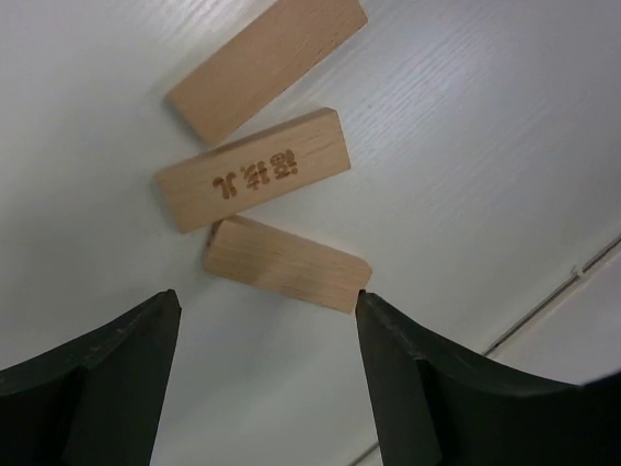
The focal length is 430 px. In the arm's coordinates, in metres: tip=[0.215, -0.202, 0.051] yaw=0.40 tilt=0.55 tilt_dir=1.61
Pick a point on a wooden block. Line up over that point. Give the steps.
Wooden block: pixel (315, 16)
Where the gripper would land: (248, 257)
Gap right in the image ≈ 0.026 m
Gap up in the image ≈ 0.093 m
Image right, in the arm's axes = (cos(yaw), sin(yaw)) = (cos(0.40), sin(0.40)) = (0.921, 0.389)
Image up, in the arm's axes = (-sin(yaw), cos(yaw)) = (-0.389, 0.921)
Move = gap right · image right + gap up · image up = 0.026 · (0.921, 0.389) + 0.093 · (-0.389, 0.921) = (-0.012, 0.096) m
Goal = tip + move = (0.215, -0.202) + (-0.012, 0.096) = (0.203, -0.106) m
Length of the move = √((-0.012)² + 0.096²) = 0.097 m
Lined up to begin with (within 0.02 m)? 0.097 ≥ 0.02, so no
